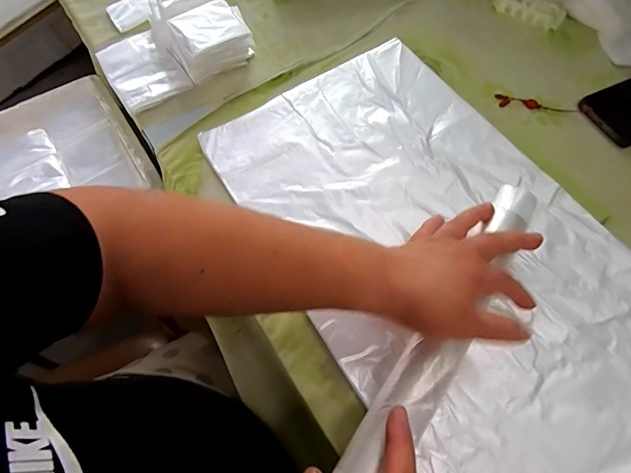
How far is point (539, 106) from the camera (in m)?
0.502
